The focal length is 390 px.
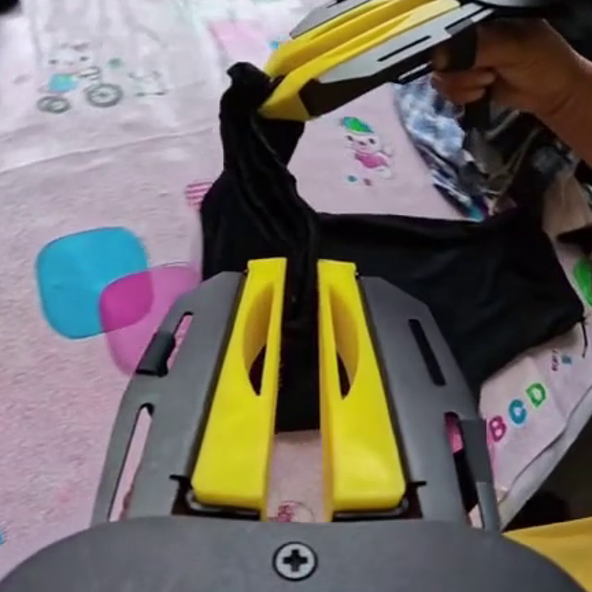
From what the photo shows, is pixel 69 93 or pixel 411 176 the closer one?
pixel 69 93

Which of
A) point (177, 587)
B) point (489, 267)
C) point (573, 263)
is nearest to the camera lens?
point (177, 587)

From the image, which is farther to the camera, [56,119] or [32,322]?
[56,119]

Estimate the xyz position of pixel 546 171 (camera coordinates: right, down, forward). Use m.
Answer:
(0.684, -0.324, 0.889)

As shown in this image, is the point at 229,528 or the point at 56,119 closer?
the point at 229,528

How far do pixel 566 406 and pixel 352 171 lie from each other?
0.713 metres

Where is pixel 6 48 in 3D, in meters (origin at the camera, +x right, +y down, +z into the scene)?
(-0.582, -0.488, 0.536)

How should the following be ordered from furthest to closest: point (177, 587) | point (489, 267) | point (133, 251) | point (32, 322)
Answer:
point (489, 267), point (133, 251), point (32, 322), point (177, 587)

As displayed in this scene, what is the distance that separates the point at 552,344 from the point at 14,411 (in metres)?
1.040

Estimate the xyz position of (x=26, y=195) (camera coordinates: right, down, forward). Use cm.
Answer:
(-40.6, -14.6, 48.3)

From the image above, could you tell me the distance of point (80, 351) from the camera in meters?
0.452

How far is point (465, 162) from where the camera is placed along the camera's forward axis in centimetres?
79.4

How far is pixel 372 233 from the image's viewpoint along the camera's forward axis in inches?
26.33

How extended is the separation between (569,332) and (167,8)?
49.80 inches

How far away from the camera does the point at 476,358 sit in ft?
2.181

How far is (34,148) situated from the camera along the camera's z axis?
509mm

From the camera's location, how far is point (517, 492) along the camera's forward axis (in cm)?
62.1

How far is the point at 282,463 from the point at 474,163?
29.71 inches

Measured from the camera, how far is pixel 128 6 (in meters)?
0.682

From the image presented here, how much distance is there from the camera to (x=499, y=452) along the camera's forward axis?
63.3 centimetres

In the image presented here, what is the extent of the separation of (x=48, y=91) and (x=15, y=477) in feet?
2.064

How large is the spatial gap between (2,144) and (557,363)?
1.204 meters

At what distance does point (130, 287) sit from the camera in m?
0.504
